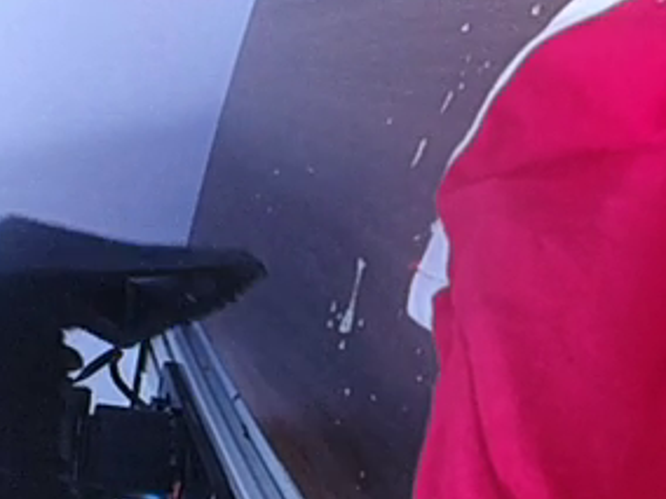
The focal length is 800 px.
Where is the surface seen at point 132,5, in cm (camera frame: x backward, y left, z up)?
(-60.3, 16.3, 19.2)

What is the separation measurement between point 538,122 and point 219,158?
44.2 centimetres

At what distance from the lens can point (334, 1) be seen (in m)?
0.43

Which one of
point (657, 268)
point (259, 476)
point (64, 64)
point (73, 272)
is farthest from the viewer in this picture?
point (64, 64)

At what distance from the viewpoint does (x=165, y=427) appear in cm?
50.9

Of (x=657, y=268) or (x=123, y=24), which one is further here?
(x=123, y=24)

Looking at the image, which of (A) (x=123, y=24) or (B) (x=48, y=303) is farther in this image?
(A) (x=123, y=24)

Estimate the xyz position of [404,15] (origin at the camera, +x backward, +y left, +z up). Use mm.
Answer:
(-338, -29, 103)

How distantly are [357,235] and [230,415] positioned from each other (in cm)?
18.5

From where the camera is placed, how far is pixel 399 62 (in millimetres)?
331

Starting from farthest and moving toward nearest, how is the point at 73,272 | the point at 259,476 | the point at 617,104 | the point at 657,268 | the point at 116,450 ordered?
the point at 116,450
the point at 259,476
the point at 73,272
the point at 617,104
the point at 657,268

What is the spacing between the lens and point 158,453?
1.629ft

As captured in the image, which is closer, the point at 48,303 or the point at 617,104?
the point at 617,104

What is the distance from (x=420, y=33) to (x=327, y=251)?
106 millimetres

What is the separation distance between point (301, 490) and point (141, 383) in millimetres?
408

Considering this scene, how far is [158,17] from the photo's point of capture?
2.003 ft

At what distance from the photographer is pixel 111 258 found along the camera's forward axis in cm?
21.7

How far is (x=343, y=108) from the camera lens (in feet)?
1.25

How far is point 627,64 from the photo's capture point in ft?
0.55

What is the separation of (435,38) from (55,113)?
0.40 m

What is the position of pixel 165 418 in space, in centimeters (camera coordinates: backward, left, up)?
(-51.3, 11.3, -10.9)

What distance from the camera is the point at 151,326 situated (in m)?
0.25

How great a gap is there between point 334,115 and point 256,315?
0.12 meters
